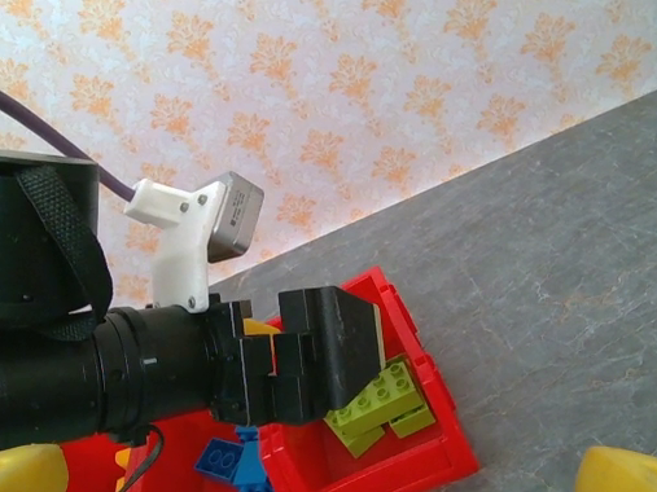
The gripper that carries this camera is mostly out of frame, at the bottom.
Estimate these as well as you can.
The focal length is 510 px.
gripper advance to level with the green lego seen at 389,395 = 9 in
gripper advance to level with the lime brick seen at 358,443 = 9 in
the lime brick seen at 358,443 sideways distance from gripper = right: 1 in
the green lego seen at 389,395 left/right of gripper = right
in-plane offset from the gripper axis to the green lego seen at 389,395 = right: 2 in, down: 7 in
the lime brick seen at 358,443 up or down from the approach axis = down
